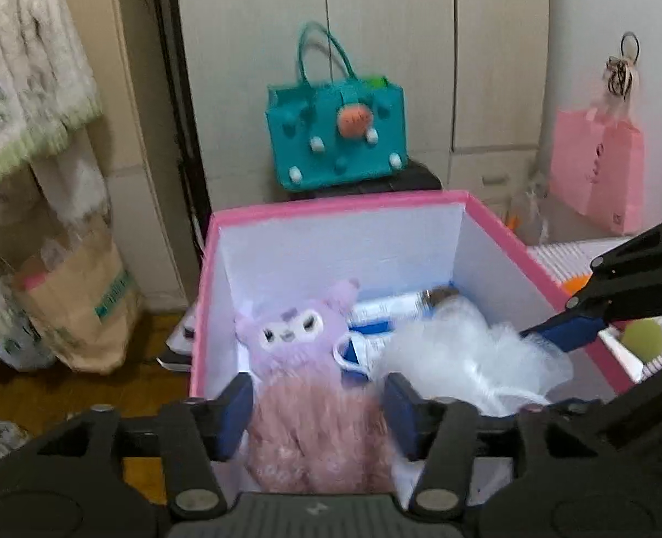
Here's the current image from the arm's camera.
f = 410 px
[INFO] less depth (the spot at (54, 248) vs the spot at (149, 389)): the spot at (54, 248)
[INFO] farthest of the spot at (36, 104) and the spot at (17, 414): the spot at (17, 414)
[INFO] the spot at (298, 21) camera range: 840 millimetres
